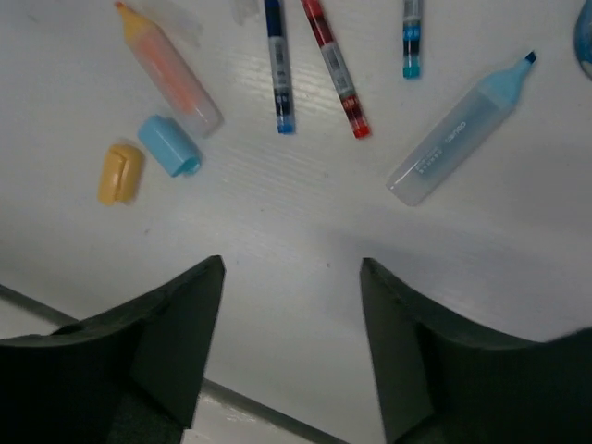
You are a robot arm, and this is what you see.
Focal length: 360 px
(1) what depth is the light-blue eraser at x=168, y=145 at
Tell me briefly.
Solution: Close to 24.4cm.
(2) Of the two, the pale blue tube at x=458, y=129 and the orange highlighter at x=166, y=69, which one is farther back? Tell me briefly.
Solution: The orange highlighter is deeper.
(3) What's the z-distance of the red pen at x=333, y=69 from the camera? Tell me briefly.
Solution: The depth is 21.5cm.
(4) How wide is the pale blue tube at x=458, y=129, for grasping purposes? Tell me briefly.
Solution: Best guess: 2.6cm.
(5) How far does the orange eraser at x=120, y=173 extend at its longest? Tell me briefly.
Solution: It measures roughly 4.7cm.
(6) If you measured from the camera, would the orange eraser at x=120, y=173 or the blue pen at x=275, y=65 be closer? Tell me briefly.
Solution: That's the blue pen.
